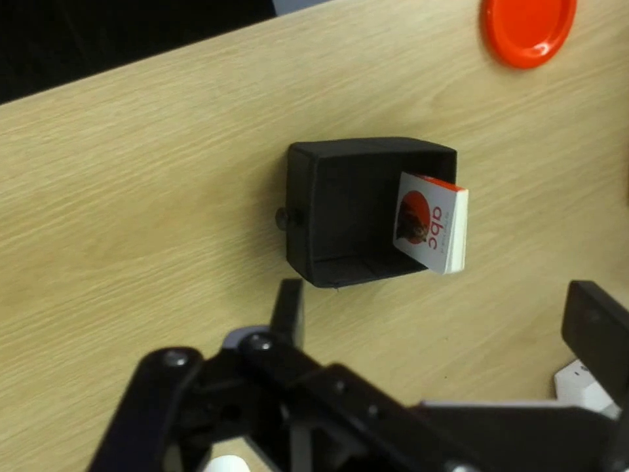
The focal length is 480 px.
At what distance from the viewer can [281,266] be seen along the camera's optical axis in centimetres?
53.8

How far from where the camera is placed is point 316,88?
48.6 centimetres

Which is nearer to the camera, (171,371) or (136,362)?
(171,371)

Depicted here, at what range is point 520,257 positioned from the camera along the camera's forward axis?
0.685 meters

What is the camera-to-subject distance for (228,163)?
479 millimetres

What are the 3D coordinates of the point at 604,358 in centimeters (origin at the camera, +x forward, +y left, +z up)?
(13.1, -8.2, -3.5)

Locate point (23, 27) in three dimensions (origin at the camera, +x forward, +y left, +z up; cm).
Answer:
(99.3, 57.0, 40.9)

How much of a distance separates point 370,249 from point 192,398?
18.97 inches

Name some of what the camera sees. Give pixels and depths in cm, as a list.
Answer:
- book (430, 223): 51.0 cm

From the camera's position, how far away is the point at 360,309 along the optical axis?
0.604 meters

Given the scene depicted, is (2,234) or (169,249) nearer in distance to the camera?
(2,234)

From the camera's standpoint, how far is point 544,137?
0.623 meters

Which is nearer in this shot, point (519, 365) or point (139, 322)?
point (139, 322)

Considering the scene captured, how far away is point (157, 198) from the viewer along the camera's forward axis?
0.465m

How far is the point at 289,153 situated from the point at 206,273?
0.151 metres

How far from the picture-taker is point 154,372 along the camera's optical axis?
0.345ft

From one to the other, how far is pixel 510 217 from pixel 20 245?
1.858 ft

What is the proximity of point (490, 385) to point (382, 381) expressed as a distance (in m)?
0.218
